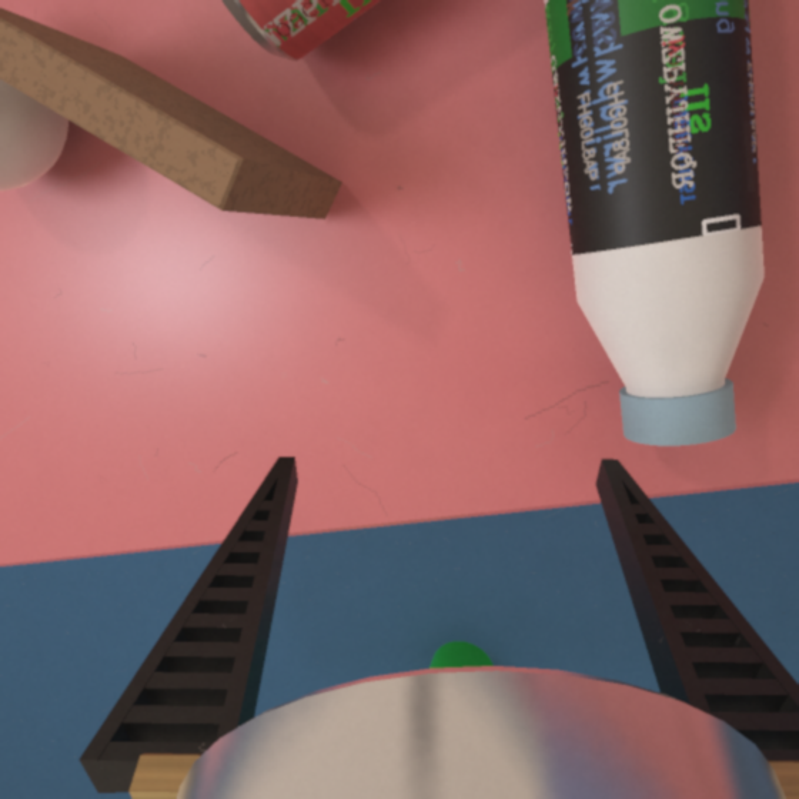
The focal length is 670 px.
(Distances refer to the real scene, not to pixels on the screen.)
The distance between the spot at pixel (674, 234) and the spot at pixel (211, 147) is 114 millimeters.
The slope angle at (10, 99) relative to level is 65°.
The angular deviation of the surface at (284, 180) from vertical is 0°.
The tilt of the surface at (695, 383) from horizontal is 27°.
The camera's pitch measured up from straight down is 20°.
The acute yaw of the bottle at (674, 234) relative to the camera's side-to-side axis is 81°.
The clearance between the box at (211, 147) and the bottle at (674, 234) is 72 millimeters.
